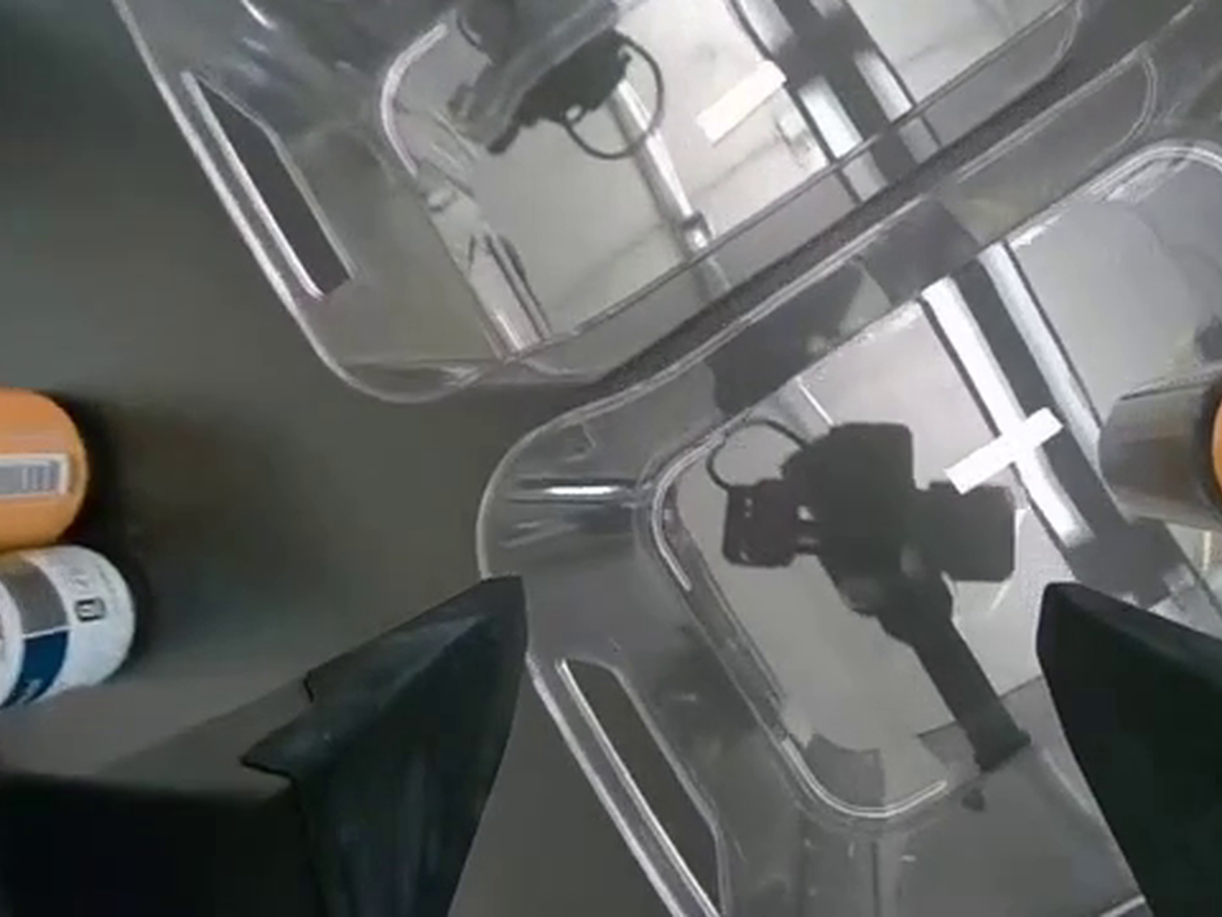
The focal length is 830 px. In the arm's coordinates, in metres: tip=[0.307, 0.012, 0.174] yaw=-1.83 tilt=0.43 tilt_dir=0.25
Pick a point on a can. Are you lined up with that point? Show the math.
Can: at (11, 622)
Going straight down, the gripper lands at: (853, 520)
Gap right in the picture ~ -0.286 m
Gap up in the picture ~ -0.038 m
Picture right, in the arm's axes = (cos(yaw), sin(yaw)) = (cos(-1.83), sin(-1.83)) = (-0.256, -0.967)
Picture up, in the arm's axes = (-sin(yaw), cos(yaw)) = (0.967, -0.256)
Move = gap right * picture right + gap up * picture up = -0.286 * (-0.256, -0.967) + (-0.038) * (0.967, -0.256) = (0.036, 0.286) m
New position = tip + move = (0.307, 0.012) + (0.036, 0.286) = (0.343, 0.298) m
Length of the move = sqrt(0.036**2 + 0.286**2) = 0.288 m
Lined up (within 0.02 m)? 0.288 >= 0.02, so no
